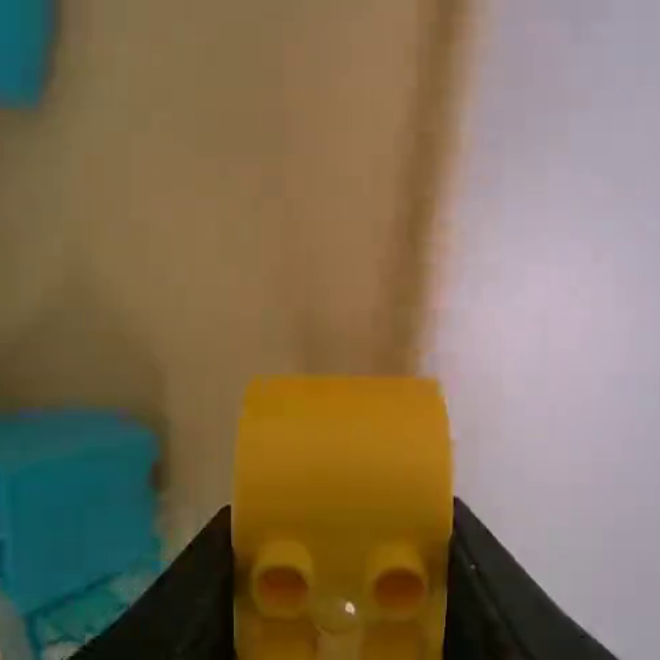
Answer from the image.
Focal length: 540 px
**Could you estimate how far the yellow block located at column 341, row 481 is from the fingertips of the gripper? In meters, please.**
0.024

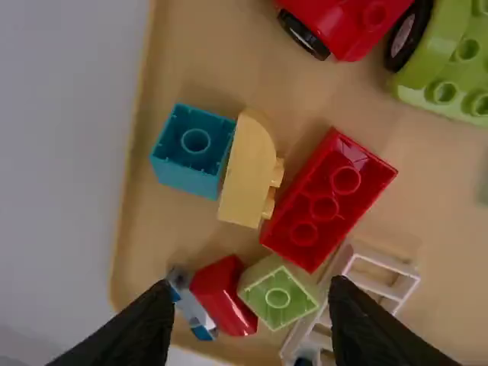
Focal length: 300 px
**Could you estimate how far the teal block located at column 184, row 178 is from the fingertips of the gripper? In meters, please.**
0.066

